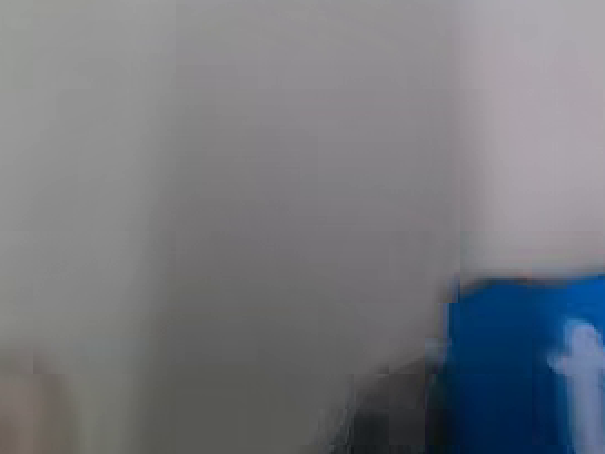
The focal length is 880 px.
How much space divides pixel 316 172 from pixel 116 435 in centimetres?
4.8

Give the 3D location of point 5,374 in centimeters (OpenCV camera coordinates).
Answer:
(-4.1, 2.1, 13.0)

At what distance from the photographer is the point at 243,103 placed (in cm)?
14.5

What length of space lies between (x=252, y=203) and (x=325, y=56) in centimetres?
2.8

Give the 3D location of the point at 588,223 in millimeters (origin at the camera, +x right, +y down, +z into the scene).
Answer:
(40, -1, 120)

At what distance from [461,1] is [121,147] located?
0.06 metres

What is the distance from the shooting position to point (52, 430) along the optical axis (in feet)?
0.41

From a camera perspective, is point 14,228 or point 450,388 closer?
point 450,388

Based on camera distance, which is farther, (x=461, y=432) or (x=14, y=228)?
(x=14, y=228)

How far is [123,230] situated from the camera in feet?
0.46

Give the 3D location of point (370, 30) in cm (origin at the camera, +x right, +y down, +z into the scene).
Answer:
(1.1, -3.1, 14.6)

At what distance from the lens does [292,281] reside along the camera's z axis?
128 millimetres

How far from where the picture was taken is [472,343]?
9.9cm

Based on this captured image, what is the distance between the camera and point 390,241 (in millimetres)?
127

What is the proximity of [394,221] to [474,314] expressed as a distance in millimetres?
30

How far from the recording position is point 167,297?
5.17 inches

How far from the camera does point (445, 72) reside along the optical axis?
5.47 inches

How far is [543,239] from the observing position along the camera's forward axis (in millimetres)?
120

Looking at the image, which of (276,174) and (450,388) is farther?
(276,174)

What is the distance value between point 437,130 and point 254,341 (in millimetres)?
42
